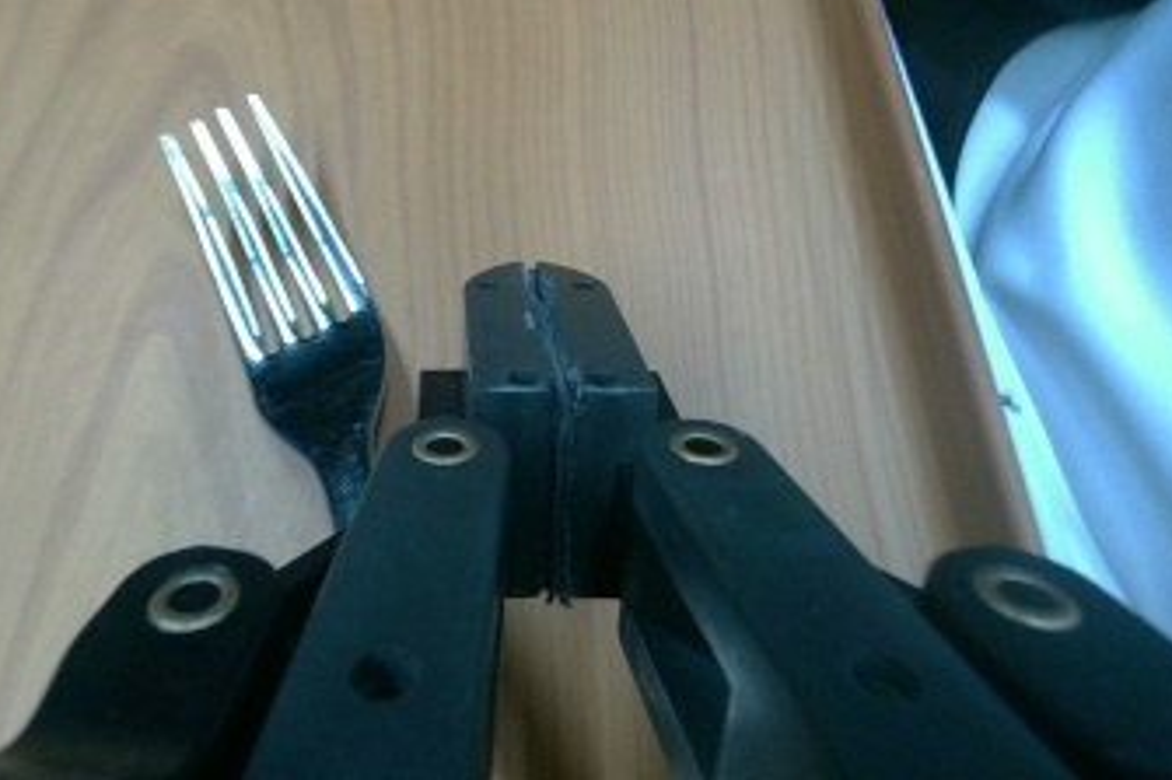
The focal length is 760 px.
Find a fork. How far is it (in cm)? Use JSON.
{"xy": [313, 358], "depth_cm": 12.6}
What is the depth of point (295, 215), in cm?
13.9
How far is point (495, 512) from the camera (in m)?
0.067
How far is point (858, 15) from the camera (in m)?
0.133
